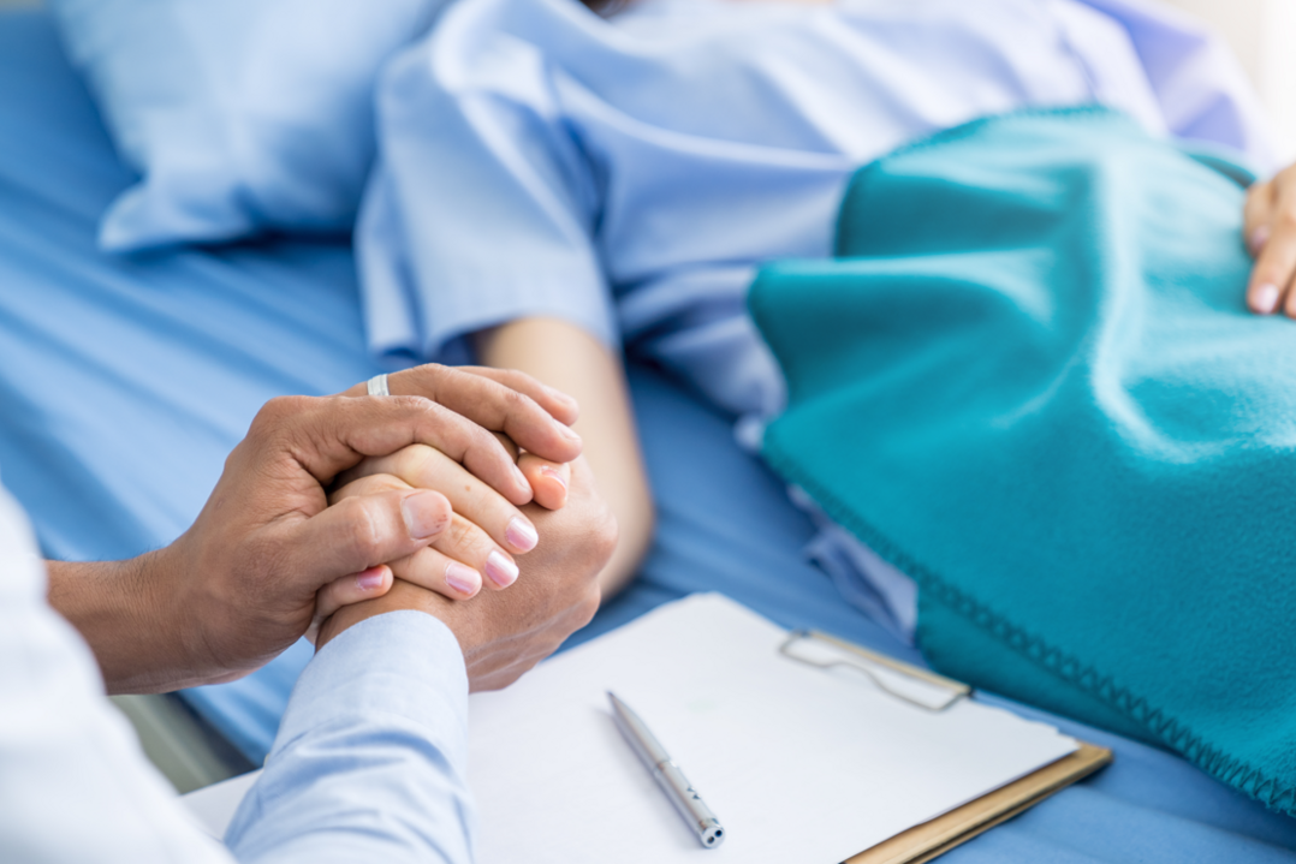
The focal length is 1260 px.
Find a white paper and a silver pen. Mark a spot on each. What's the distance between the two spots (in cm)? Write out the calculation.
White paper: at (726, 749), depth ≈ 49.0 cm
Silver pen: at (667, 775), depth ≈ 46.0 cm
Difference in the image plane ≈ 2.2 cm
Depth difference = 49.0 − 46.0 = 3.0 cm
Total distance = √(difference in the image plane² + depth difference²) = √(2.2² + 3.0²) = 3.7 cm
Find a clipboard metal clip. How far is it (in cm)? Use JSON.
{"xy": [877, 671], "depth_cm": 54.9}
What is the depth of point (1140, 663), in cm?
51.8
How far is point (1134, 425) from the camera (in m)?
0.546
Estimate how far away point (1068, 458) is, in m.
0.556
